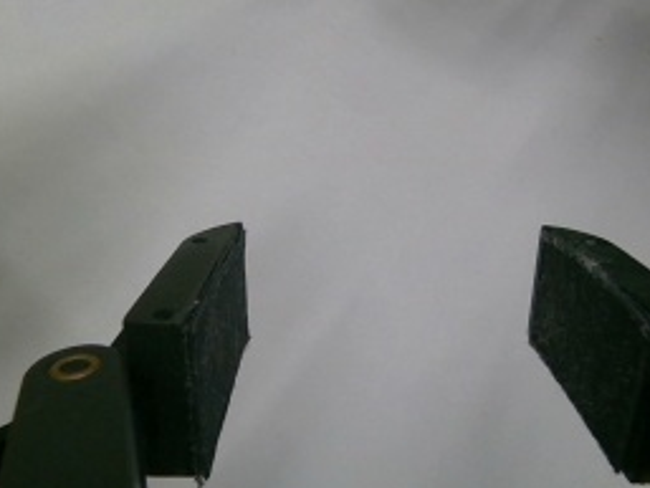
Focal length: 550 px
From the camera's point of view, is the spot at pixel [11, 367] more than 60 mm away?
yes
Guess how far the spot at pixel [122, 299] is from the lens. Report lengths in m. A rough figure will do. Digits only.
0.17
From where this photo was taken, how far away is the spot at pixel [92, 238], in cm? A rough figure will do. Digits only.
18
